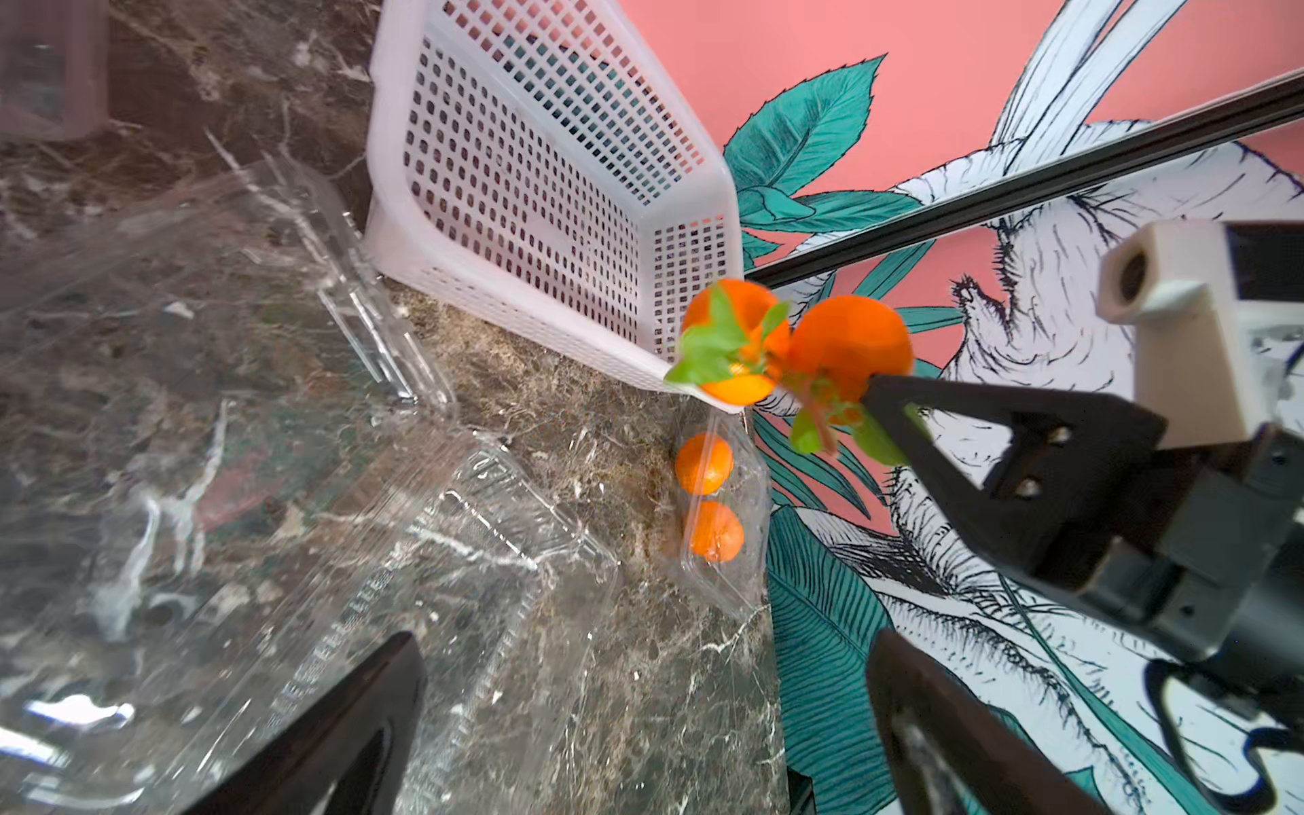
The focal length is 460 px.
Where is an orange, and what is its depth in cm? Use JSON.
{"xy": [703, 462], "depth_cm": 44.6}
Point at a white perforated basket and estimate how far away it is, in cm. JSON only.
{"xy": [554, 208], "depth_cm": 40.4}
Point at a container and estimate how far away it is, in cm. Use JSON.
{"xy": [255, 504], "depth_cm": 21.2}
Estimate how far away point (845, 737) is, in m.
0.639
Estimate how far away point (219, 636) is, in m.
0.195
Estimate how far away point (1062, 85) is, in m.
0.481
